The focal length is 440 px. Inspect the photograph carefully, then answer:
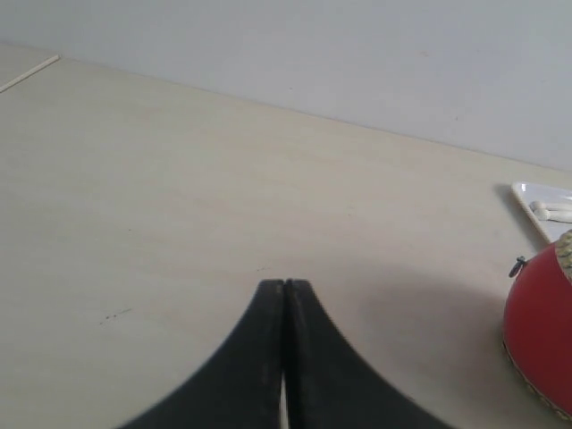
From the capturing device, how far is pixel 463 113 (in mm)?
643

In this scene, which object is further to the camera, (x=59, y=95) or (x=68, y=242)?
(x=59, y=95)

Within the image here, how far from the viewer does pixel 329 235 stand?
43.8 cm

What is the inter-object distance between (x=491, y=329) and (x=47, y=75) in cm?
61.0

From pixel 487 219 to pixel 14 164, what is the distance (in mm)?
512

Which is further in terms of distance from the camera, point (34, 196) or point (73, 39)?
point (73, 39)

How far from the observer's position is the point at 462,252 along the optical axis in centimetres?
46.1

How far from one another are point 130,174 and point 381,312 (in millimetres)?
281

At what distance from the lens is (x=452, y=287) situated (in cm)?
41.3

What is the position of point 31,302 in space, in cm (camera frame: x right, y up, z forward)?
(-17.6, -7.5, 31.0)

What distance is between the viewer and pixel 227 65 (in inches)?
24.94

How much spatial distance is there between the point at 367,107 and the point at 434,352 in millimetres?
396

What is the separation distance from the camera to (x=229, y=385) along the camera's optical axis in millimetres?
69

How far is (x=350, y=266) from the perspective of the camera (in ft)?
1.335

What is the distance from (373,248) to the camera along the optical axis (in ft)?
1.432

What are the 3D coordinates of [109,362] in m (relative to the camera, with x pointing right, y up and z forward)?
(-0.113, -0.108, 0.286)

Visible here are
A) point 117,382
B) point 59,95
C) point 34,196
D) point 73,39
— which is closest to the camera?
point 117,382

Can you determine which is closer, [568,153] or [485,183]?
[485,183]

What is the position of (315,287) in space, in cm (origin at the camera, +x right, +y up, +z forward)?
(2.6, -7.9, 37.7)

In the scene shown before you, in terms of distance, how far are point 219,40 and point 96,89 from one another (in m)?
0.179

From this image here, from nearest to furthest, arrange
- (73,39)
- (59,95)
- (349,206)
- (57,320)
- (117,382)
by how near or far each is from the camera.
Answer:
(117,382), (57,320), (349,206), (59,95), (73,39)

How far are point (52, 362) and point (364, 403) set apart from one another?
276mm

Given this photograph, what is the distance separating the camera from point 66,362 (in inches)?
11.03
